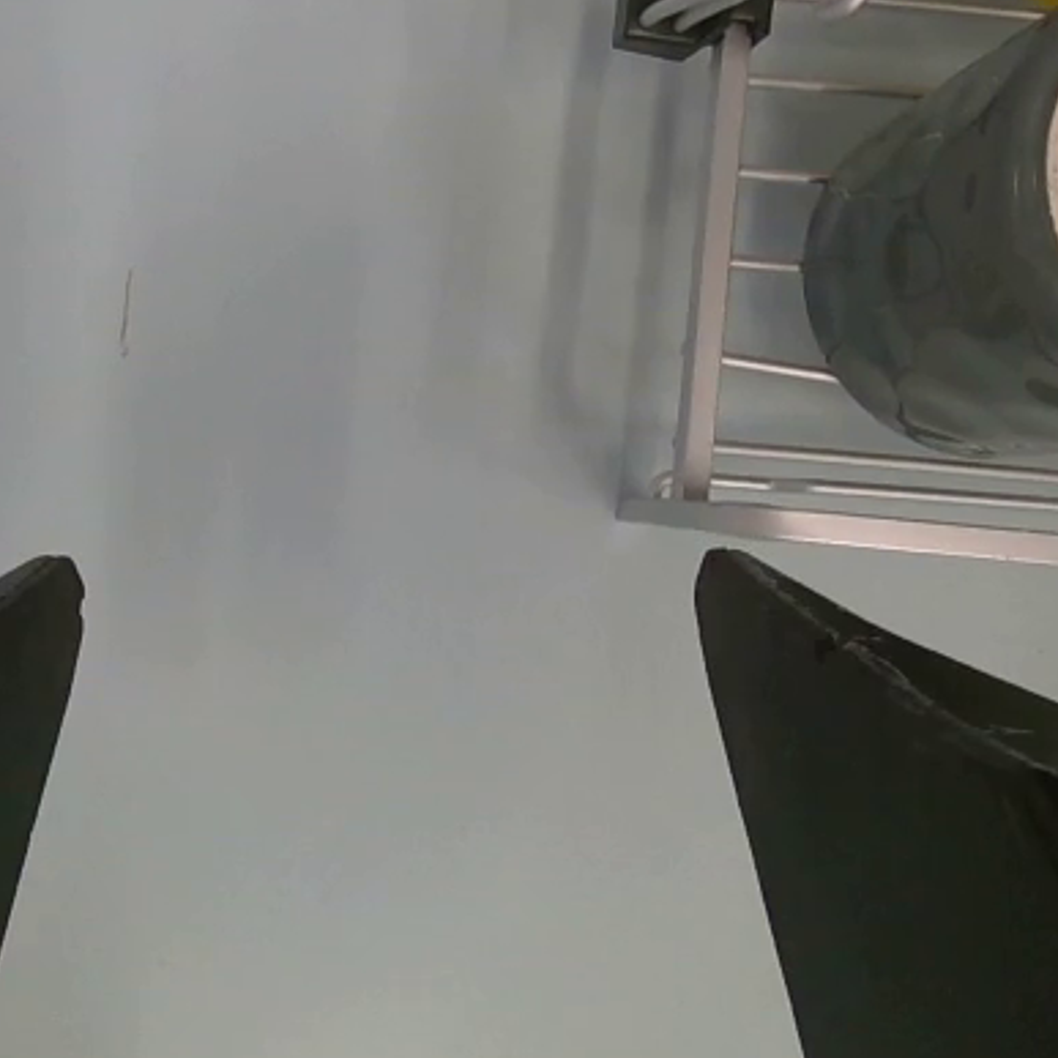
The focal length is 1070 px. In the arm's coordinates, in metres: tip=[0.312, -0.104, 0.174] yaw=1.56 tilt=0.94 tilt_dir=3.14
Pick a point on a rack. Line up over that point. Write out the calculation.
Rack: at (780, 457)
Going straight down, the gripper lands at: (401, 542)
Gap right in the picture ~ 0.111 m
Gap up in the picture ~ 0.024 m
Picture right, in the arm's axes = (cos(yaw), sin(yaw)) = (cos(1.56), sin(1.56)) = (0.011, 1.000)
Picture up, in the arm's axes = (-sin(yaw), cos(yaw)) = (-1.000, 0.011)
Move = gap right * picture right + gap up * picture up = 0.111 * (0.011, 1.000) + 0.024 * (-1.000, 0.011) = (-0.023, 0.111) m
Target = tip + move = (0.312, -0.104) + (-0.023, 0.111) = (0.289, 0.007) m
Distance to move = sqrt((-0.023)**2 + 0.111**2) = 0.113 m
Already lined up (within 0.02 m)? 0.113 >= 0.02, so no
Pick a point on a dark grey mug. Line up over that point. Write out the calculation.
Dark grey mug: at (1034, 258)
Going straight down, the gripper lands at: (401, 542)
Gap right in the picture ~ 0.111 m
Gap up in the picture ~ 0.052 m
Picture right, in the arm's axes = (cos(yaw), sin(yaw)) = (cos(1.56), sin(1.56)) = (0.011, 1.000)
Picture up, in the arm's axes = (-sin(yaw), cos(yaw)) = (-1.000, 0.011)
Move = gap right * picture right + gap up * picture up = 0.111 * (0.011, 1.000) + 0.052 * (-1.000, 0.011) = (-0.051, 0.112) m
Target = tip + move = (0.312, -0.104) + (-0.051, 0.112) = (0.261, 0.008) m
Distance to move = sqrt((-0.051)**2 + 0.112**2) = 0.123 m
Already lined up (within 0.02 m)? 0.123 >= 0.02, so no
